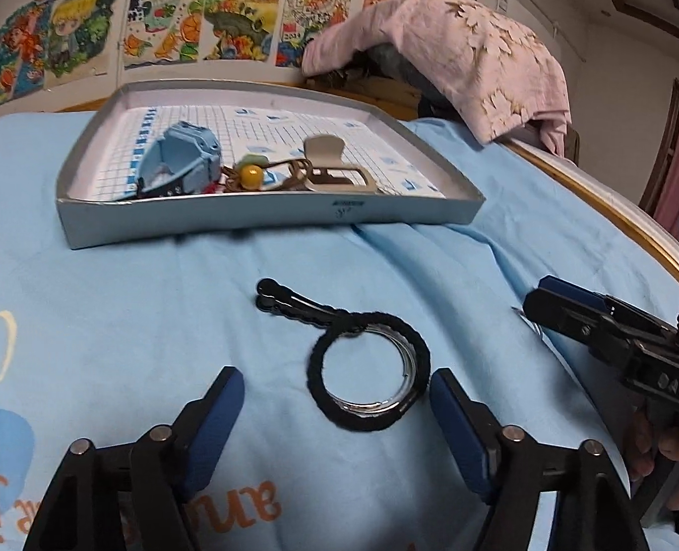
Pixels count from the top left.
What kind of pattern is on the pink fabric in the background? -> Floral
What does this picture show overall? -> A gripper reaches over a light blue cloth with a black hair tie and a dark clip on it, in front of a shallow box of hair accessories.
What's nearer the camera in this picture, the black hairpin at (x=292, y=302) or the beige clip at (x=337, y=166)? -> That would be the black hairpin.
depth of the pink cloth at (x=466, y=57) relative to the point at (x=183, y=161), how much more -> Around 24.0 centimeters deeper.
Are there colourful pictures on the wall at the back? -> Yes, there are several colourful pictures along the back wall.
Is pixel (x=507, y=332) more distant from the camera than 30 centimeters? Answer yes or no. -> No.
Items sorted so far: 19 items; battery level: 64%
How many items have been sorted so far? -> So far, 19 items have been sorted.
